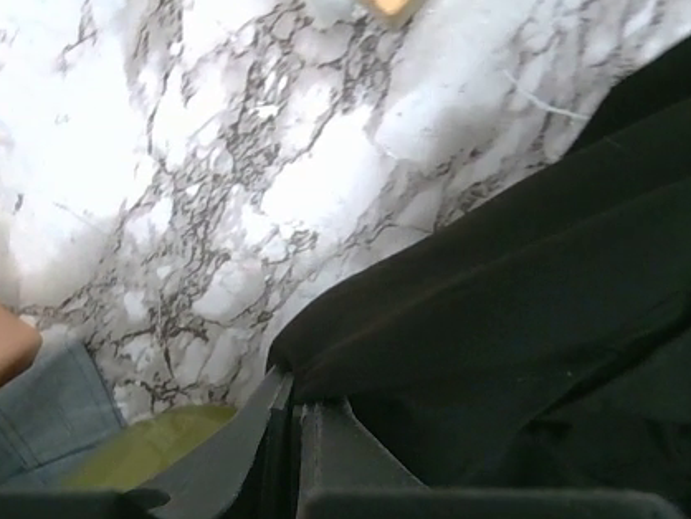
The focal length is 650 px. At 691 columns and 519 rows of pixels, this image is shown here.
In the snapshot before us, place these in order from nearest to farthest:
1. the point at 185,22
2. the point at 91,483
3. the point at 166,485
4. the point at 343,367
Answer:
the point at 166,485
the point at 343,367
the point at 91,483
the point at 185,22

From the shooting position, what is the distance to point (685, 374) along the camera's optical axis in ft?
0.833

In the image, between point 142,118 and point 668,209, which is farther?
point 142,118

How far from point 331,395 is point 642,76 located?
0.696ft

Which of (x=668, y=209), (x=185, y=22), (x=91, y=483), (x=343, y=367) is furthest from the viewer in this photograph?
(x=185, y=22)

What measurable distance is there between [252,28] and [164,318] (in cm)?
13.8

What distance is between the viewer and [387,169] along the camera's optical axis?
284 millimetres

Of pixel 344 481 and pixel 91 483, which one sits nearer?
pixel 344 481

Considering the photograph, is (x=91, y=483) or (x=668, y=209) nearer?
(x=668, y=209)

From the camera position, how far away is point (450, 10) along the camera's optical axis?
0.877 ft

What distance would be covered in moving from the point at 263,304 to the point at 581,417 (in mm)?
148

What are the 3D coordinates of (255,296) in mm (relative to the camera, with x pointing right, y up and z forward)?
(-42, -18, 303)

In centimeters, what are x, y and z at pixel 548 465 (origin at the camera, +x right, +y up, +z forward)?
(8.5, -8.7, 27.0)

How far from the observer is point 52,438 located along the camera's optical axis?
1.031 ft

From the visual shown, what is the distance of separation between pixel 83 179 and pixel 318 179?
0.358 ft

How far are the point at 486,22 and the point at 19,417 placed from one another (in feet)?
0.896

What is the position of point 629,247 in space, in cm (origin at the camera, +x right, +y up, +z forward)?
(8.1, 0.3, 18.7)

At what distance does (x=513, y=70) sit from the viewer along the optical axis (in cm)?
27.0

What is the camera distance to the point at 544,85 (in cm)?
27.1

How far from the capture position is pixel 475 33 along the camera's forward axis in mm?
269

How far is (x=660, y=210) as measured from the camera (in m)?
0.190

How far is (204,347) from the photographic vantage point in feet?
1.019

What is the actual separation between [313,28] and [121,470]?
0.639 feet
